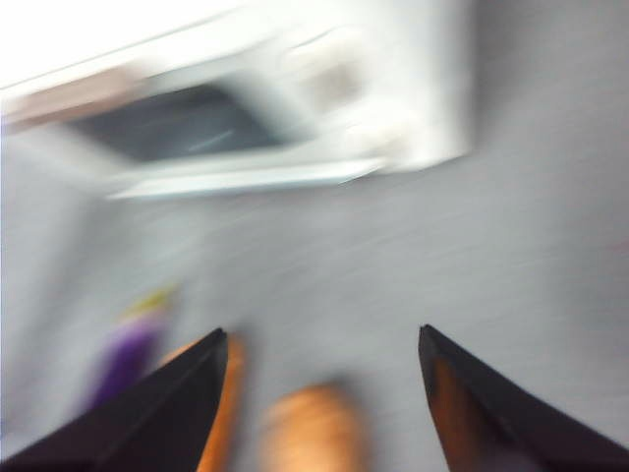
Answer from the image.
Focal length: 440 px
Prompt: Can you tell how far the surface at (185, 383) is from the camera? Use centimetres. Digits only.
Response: 9.2

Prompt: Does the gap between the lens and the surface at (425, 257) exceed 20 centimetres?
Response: Yes

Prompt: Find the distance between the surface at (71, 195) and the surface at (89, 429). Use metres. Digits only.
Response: 0.611

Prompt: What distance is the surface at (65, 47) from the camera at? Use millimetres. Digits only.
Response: 271

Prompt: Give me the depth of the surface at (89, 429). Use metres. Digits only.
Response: 0.074

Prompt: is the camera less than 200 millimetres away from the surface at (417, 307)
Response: No

